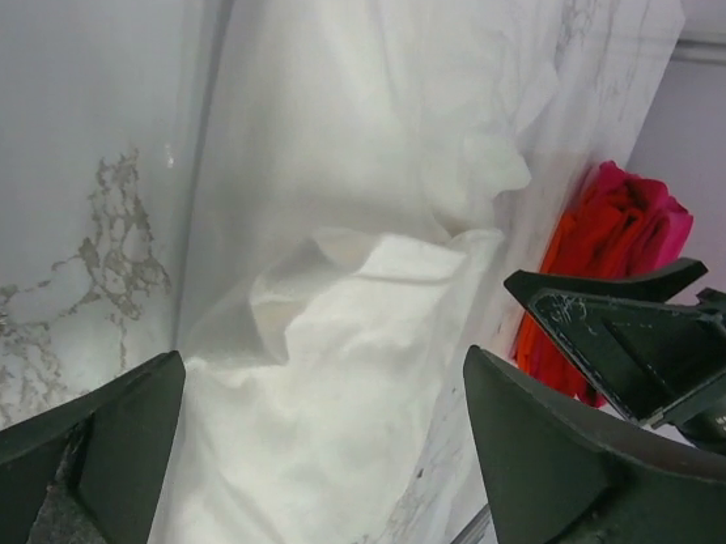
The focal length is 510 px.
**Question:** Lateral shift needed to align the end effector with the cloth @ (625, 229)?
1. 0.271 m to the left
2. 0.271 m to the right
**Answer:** 2. 0.271 m to the right

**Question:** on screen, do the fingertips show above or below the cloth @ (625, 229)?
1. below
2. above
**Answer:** 1. below

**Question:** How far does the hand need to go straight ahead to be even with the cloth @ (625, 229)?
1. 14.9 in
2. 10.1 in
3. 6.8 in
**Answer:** 2. 10.1 in

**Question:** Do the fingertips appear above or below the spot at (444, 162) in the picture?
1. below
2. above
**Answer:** 1. below

